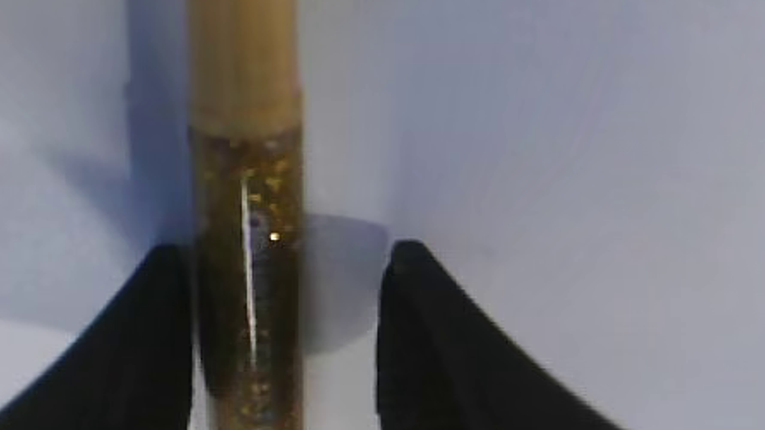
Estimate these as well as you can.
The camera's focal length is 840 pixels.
Q: how far from the gold glue seen at (240, 143) are the gripper tips right now
No need to be exact.
A: The fingertips are 1 inch from the gold glue seen at (240, 143).
